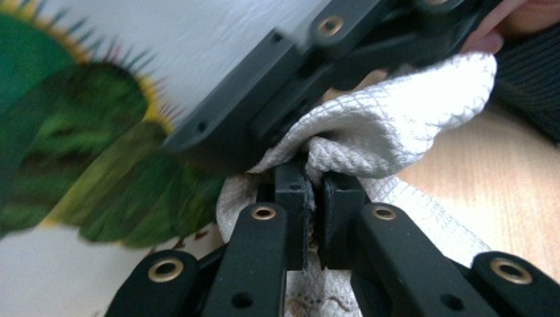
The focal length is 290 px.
the spot at (445, 73) distance from lens:
0.074 metres
the spot at (284, 214) distance from lens:
0.071 metres
the spot at (361, 186) distance from lens:
0.078 metres
the spot at (301, 258) distance from lens:
0.079 metres
the spot at (534, 134) distance from lens:
0.162 metres
the spot at (316, 266) distance from lens:
0.086 metres
